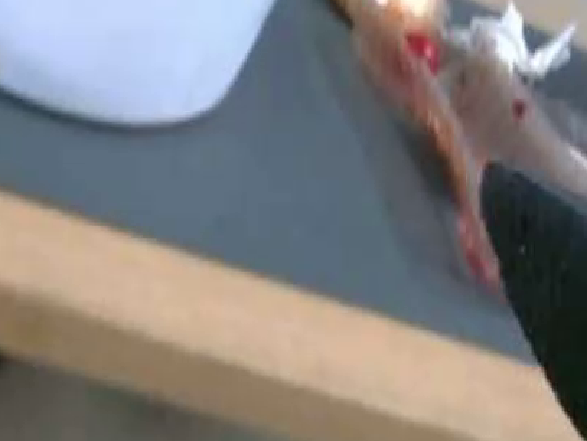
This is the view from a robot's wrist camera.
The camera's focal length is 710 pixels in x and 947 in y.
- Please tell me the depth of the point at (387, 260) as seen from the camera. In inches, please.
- 13.3 in
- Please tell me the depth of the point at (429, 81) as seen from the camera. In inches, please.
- 15.8 in
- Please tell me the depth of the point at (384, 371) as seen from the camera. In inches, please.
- 11.4 in
